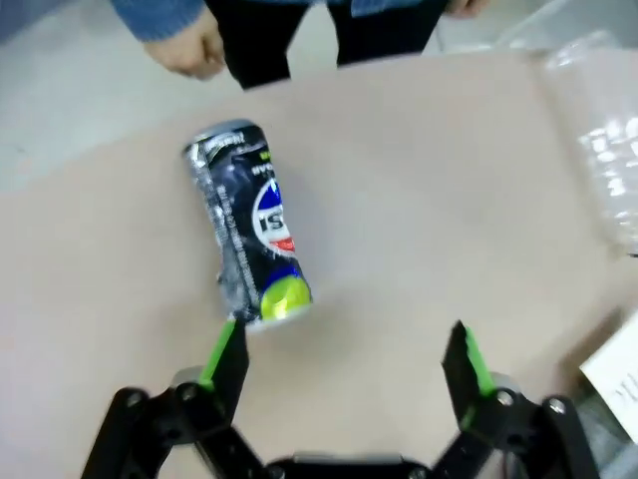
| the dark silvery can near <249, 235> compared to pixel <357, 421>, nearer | The dark silvery can near <249, 235>. |
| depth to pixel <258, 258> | 7.6 inches. |
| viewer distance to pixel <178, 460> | 8.8 inches. |
